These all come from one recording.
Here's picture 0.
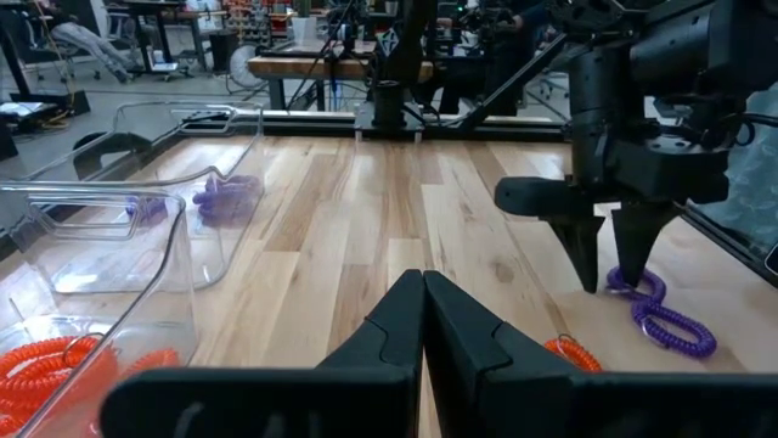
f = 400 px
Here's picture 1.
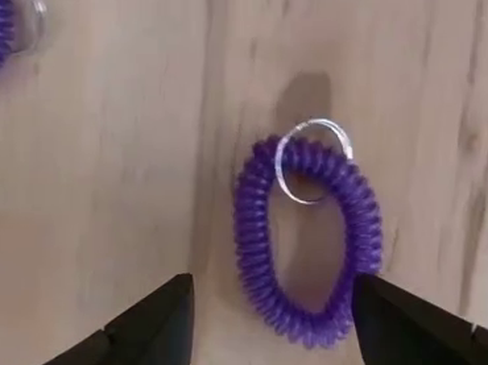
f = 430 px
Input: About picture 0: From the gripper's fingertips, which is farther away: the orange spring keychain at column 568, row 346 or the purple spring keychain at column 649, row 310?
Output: The purple spring keychain
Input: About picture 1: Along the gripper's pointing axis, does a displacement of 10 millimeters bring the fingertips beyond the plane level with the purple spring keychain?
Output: No
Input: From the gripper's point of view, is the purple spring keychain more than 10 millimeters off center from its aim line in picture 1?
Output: Yes
